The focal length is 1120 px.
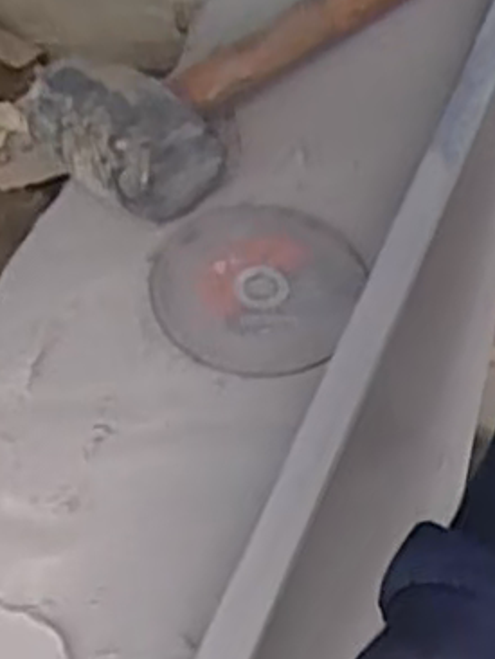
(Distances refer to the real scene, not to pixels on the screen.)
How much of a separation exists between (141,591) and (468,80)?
12.51 inches

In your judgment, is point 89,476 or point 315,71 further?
point 315,71

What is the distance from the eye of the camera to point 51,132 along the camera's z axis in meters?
0.575

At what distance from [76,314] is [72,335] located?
14mm

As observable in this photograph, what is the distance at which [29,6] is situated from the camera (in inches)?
32.64

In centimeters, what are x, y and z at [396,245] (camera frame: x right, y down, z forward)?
(7.0, -3.9, 52.2)

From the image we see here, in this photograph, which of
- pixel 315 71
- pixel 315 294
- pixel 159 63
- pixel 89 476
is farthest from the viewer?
pixel 159 63

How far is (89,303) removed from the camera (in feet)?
1.817

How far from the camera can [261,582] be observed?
41.5 centimetres

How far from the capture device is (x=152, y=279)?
21.91 inches

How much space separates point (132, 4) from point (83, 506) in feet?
1.396

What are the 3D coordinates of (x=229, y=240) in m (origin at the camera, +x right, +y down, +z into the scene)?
(-0.009, -0.044, 0.566)

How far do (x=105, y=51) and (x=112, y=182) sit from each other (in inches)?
12.49

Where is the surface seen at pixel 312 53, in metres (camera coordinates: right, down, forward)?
(0.037, -0.154, 0.631)

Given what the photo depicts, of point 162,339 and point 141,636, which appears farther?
point 162,339

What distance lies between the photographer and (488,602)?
0.946 ft

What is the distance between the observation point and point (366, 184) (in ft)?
1.969

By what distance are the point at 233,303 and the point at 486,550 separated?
26.5cm

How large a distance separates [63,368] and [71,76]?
147 millimetres

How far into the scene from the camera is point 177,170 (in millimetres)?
547

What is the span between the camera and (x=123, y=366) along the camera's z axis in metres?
0.525

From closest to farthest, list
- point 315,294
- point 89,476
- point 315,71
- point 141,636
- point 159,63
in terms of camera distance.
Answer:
1. point 141,636
2. point 89,476
3. point 315,294
4. point 315,71
5. point 159,63

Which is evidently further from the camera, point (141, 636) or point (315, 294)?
point (315, 294)
